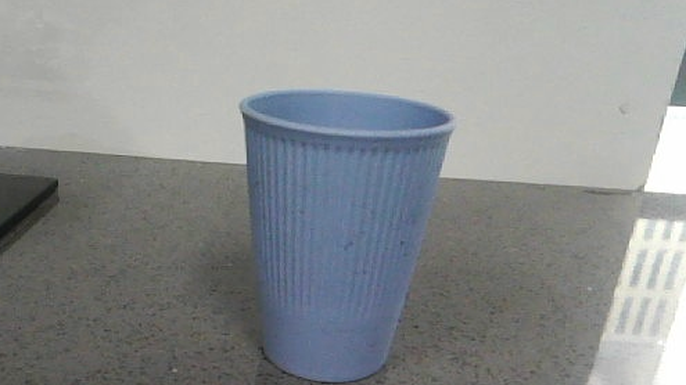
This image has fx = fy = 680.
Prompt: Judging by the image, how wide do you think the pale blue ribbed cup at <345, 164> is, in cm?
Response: The width across the pale blue ribbed cup at <345, 164> works out to 6.6 cm.

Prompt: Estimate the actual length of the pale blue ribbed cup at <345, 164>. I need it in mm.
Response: At full length, the pale blue ribbed cup at <345, 164> measures close to 124 mm.

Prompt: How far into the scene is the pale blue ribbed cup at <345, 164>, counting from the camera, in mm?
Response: Seen from the camera, the pale blue ribbed cup at <345, 164> lies at a depth of 229 mm.

